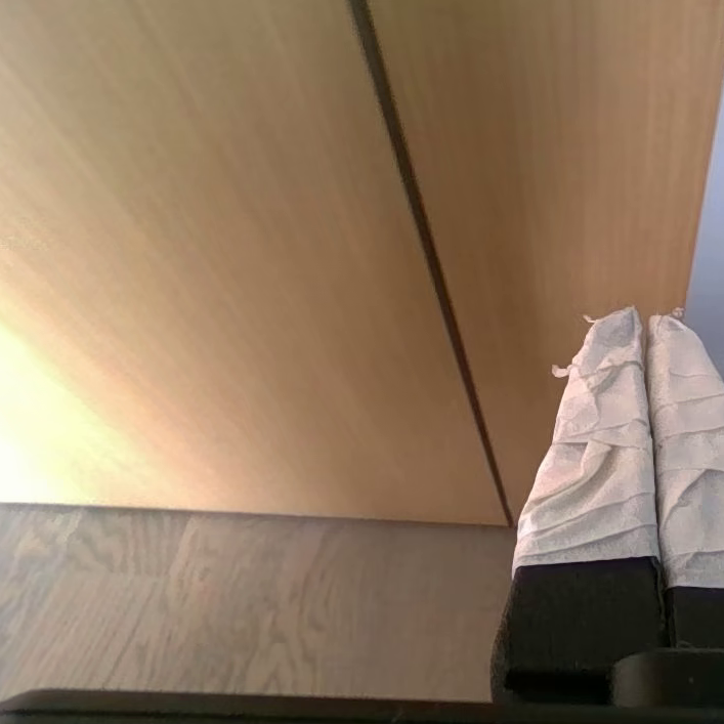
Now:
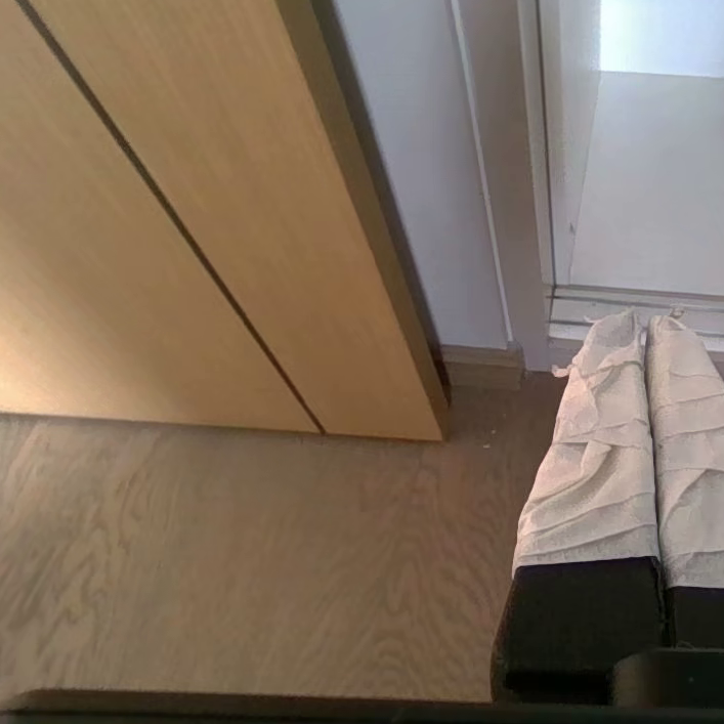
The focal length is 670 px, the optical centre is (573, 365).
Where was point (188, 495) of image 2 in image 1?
[369, 599]
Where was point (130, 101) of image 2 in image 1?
[467, 229]
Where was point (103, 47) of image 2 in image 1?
[466, 176]
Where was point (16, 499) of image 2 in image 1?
[182, 608]
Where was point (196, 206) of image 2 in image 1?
[487, 328]
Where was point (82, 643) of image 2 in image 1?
out of view
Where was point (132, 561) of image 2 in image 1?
[321, 679]
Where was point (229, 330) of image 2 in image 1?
[459, 439]
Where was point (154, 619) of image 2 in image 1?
out of view
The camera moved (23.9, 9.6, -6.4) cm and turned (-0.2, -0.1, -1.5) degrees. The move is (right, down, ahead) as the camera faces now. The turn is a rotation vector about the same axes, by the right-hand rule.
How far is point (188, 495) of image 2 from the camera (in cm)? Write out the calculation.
Match in image 1: (369, 599)
Lens distortion: small
With the camera's turn undone = (369, 599) rotated by (0.2, 0.1, 1.5) degrees = (365, 591)
Shift in x = 365 - 188 = 177 px
Pixels from centre = 365 - 573 = -208 px
Depth = (focal length * move right - pixels from centre * move ahead) / shift = (670 * 23.9 - (-208) * (-6.4)) / 177 = (16013 - 1331.2) / 177 = 14681.8 / 177 = 82.9 cm
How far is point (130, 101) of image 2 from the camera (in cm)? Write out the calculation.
Match in image 1: (467, 229)
Lens distortion: small
With the camera's turn undone = (467, 229) rotated by (0.2, 0.1, 1.5) degrees = (472, 224)
Shift in x = 472 - 130 = 342 px
Pixels from centre = 472 - 573 = -101 px
Depth = (focal length * move right - pixels from centre * move ahead) / shift = (670 * 23.9 - (-101) * (-6.4)) / 342 = (16013 - 646.4) / 342 = 15366.6 / 342 = 44.9 cm
